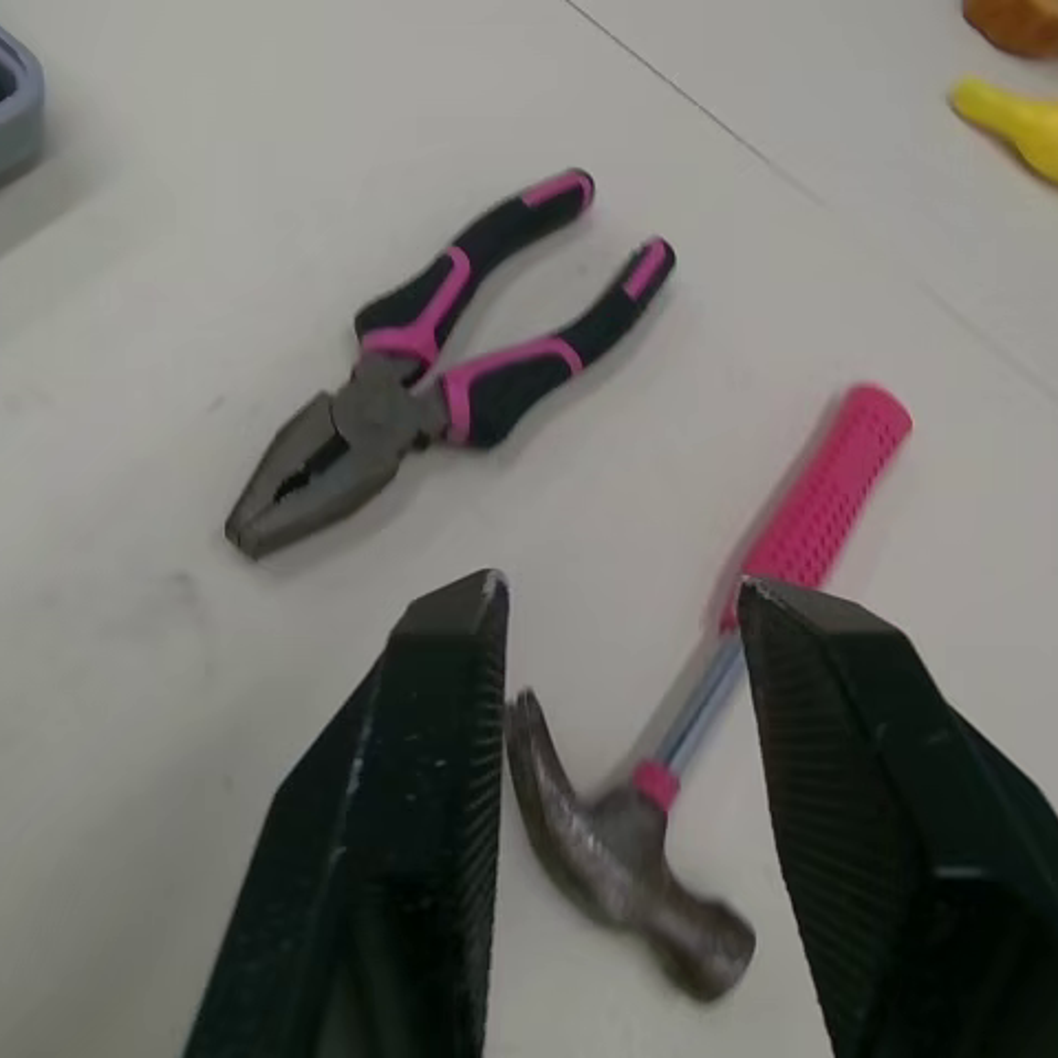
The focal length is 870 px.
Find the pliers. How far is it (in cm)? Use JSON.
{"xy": [340, 450], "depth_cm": 19.9}
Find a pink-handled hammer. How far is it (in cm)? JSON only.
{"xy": [605, 847], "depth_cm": 18.0}
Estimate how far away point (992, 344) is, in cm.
31.9
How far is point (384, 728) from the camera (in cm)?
6.7
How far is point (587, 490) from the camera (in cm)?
23.2
